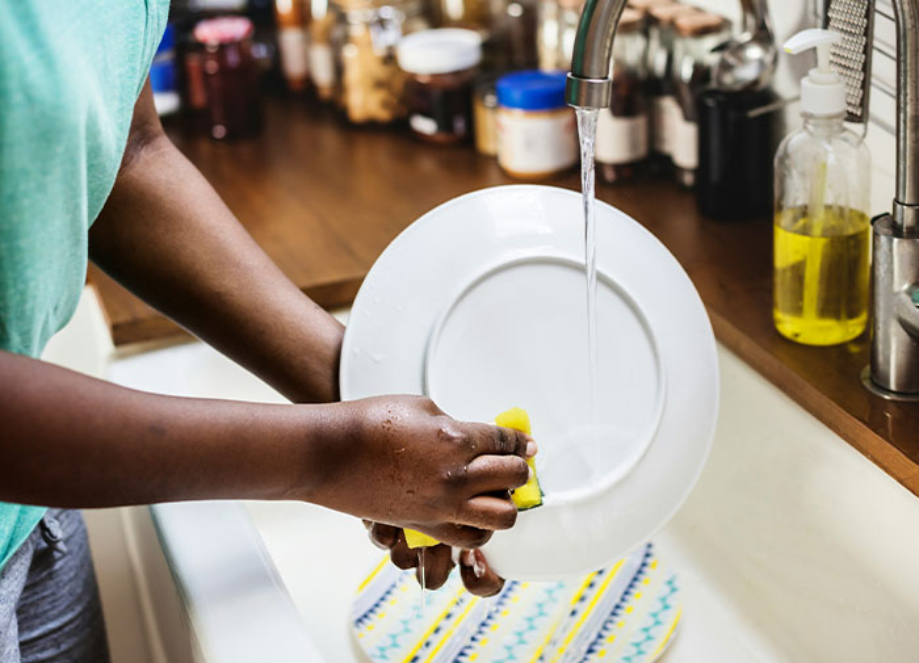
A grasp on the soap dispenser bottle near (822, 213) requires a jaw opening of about 0.07 m.
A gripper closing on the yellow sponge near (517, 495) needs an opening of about 0.06 m.
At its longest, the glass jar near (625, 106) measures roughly 0.15 m.
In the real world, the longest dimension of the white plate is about 0.25 m.
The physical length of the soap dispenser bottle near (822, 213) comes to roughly 0.23 m.
